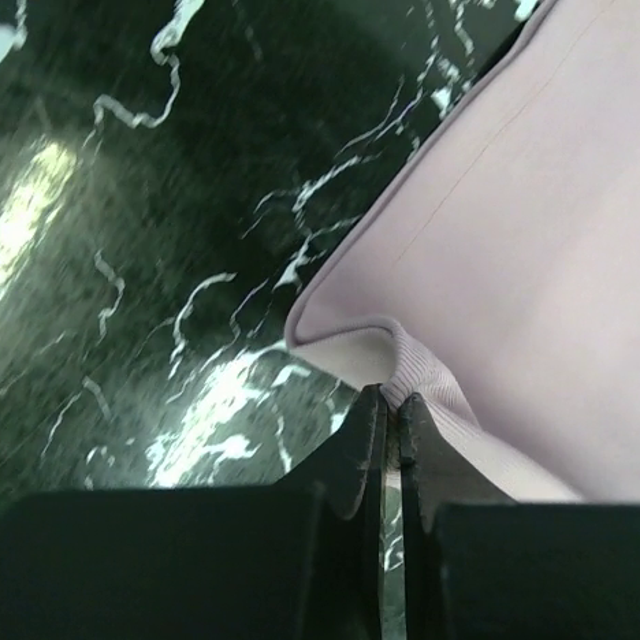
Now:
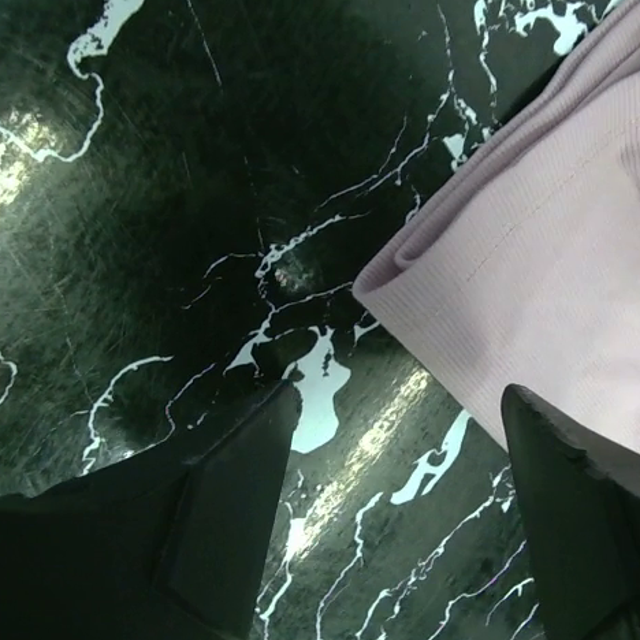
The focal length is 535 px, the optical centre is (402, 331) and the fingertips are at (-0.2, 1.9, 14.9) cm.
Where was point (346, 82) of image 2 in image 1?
[355, 53]
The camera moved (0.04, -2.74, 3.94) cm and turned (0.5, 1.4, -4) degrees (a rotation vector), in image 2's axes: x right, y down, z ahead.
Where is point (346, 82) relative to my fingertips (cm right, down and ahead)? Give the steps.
In image 1: (355, 53)
Lens distortion: small
Without the rotation = (355, 53) rotated by (-0.5, -1.4, 4) degrees = (361, 55)
Shift in y = 55 - 82 = -27 px
Pixels from centre = 55 - 331 = -276 px
Depth = (focal length * move down - pixels from centre * move ahead) / shift = (535 * (-2.74) - (-276) * 3.94) / (-27) = (-1465.9 - (-1087.44)) / (-27) = -378.46 / (-27) = 14.0 cm
Right of the camera = (x - centre x) * depth / focal length = (346 - 402) * 14.0 / 535 = -1.5 cm
Down from the camera = (y - centre y) * depth / focal length = (82 - 331) * 14.0 / 535 = -6.5 cm
From the fingertips = (right, down, depth) - fingertips = (-1.5, -6.5, 14.0) - (-0.2, 1.9, 14.9) = (-1.3, -8.4, -0.9) cm
Would the fingertips close on that exact spot? no
